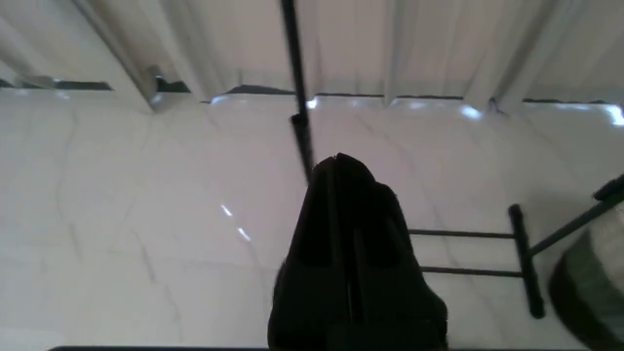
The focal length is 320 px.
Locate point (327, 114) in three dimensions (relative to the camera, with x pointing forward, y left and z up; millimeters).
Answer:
(1580, -81, 310)

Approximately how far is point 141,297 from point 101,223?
0.416m

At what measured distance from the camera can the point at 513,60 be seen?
1.286 m

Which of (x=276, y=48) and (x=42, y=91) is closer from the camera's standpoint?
(x=276, y=48)

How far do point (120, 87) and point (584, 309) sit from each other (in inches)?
80.15

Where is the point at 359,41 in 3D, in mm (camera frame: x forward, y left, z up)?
(1355, -207, 581)

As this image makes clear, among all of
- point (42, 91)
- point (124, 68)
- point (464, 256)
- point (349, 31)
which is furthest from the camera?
point (42, 91)

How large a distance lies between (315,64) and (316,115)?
0.781 feet

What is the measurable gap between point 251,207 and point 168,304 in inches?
19.06

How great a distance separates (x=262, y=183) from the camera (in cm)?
141.6

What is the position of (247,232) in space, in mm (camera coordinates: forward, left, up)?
(1305, 262, -230)

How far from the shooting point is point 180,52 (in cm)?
139.0

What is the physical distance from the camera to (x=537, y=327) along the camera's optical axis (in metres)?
1.033

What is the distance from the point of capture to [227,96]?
1693 millimetres

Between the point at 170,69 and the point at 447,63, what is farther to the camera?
the point at 170,69

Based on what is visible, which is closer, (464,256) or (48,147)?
(464,256)

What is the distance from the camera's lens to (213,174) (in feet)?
4.808

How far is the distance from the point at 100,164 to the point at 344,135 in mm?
1209

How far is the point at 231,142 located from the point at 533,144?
1378 mm

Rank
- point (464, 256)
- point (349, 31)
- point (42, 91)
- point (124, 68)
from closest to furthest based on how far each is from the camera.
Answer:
point (464, 256), point (349, 31), point (124, 68), point (42, 91)

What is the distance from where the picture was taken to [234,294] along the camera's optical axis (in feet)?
3.874

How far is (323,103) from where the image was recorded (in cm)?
161.5

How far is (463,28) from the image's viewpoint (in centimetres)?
124.7
